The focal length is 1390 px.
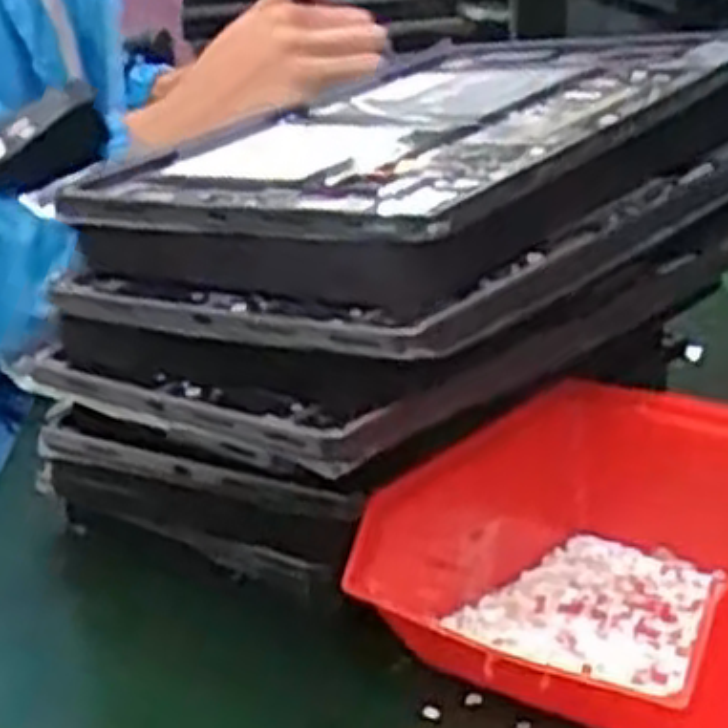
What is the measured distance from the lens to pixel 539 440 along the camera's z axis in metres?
0.51

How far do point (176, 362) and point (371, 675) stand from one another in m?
0.12

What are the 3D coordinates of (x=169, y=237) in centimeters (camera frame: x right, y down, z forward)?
(-6.4, -4.1, 45.6)

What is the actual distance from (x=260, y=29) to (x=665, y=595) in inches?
16.77

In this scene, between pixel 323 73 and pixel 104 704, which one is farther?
pixel 323 73

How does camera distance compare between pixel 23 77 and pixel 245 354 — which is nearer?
pixel 245 354

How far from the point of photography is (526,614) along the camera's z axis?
1.546ft

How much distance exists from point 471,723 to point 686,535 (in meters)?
0.11

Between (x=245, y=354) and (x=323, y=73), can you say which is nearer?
(x=245, y=354)

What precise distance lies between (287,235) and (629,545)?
0.589 ft

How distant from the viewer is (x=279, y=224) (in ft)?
1.39

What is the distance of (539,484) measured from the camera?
1.704ft

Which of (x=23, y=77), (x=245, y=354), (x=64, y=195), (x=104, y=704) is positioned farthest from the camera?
(x=23, y=77)

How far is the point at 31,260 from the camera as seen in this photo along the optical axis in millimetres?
727

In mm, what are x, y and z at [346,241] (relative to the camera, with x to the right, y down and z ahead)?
(-5, -36, 410)

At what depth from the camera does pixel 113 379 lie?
0.46m

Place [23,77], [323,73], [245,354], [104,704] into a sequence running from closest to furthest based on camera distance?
[245,354]
[104,704]
[323,73]
[23,77]

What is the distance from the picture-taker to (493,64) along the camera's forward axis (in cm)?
62.2

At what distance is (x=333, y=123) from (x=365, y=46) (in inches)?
7.71

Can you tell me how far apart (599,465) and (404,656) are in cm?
10.4

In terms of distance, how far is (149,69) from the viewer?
1.02m

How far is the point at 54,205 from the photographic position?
0.49m

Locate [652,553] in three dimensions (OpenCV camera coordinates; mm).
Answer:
(103, 68, 505)
